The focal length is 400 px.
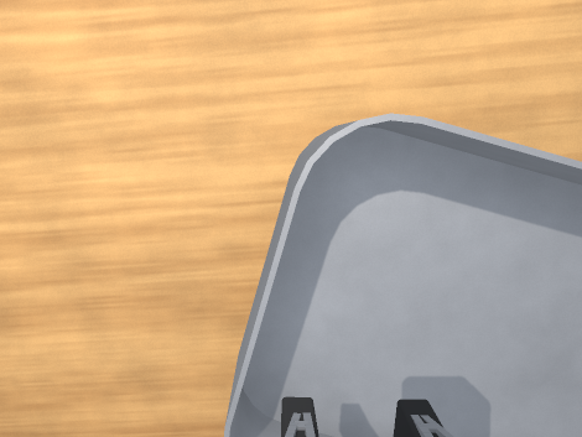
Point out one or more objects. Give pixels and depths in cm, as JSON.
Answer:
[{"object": "bin", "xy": [458, 322], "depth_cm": 24.0}]

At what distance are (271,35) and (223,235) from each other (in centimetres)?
11.0

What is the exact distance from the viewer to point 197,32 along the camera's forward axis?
0.21m

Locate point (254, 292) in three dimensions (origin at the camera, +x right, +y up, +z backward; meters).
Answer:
(-0.023, -0.045, -0.236)

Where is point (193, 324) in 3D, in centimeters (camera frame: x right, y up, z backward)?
(-6.0, -6.6, -23.8)

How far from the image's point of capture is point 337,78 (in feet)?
0.70

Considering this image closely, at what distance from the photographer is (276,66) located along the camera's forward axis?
21.2 cm

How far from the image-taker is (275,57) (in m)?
0.21

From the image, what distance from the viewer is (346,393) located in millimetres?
247

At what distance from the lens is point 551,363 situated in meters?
0.25

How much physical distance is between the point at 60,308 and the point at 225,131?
0.15 meters

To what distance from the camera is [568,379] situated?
0.819ft

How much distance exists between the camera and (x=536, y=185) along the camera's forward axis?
8.90 inches

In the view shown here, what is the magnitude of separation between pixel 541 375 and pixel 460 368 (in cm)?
4.9

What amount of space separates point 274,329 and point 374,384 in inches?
2.81
